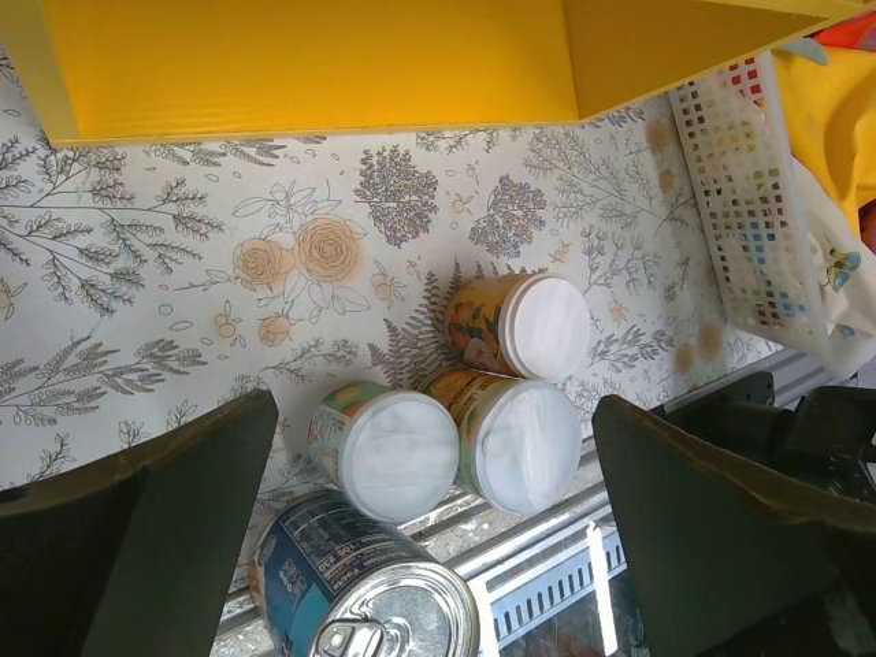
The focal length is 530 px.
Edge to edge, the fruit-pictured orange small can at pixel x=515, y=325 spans 2.4 in.
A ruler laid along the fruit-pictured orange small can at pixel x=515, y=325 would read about 3.6 in.
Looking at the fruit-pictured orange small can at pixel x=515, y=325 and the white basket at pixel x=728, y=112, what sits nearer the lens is the fruit-pictured orange small can.
